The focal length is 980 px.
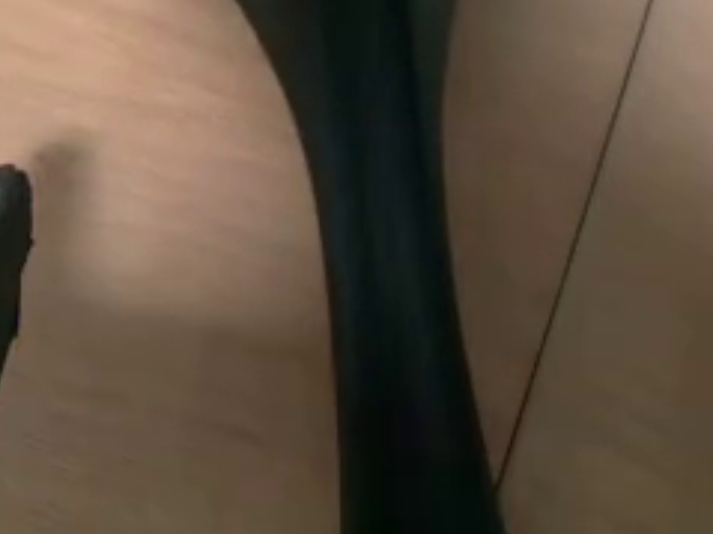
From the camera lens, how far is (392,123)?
0.145m

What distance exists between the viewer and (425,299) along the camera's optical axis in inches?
5.44

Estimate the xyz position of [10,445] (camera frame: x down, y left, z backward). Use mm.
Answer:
(26, 50, -143)

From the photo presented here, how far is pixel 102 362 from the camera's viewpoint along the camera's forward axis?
0.487 feet

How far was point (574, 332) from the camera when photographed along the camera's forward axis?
153mm

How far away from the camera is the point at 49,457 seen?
142 millimetres

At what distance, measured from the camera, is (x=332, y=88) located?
0.146 m

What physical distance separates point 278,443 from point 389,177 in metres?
0.042

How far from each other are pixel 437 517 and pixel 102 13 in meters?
0.104

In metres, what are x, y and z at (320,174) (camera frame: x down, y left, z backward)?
(-0.014, 0.005, -0.145)

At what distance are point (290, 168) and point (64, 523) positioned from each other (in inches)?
2.54

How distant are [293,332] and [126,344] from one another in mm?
26

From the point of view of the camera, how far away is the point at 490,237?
15.8 centimetres

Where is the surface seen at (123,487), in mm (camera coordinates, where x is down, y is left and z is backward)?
(32, 33, -141)

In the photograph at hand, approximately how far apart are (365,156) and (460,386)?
36 millimetres

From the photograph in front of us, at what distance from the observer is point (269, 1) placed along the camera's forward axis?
15.2 centimetres

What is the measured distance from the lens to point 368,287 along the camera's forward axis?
0.138 m

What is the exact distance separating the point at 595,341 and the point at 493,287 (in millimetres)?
18
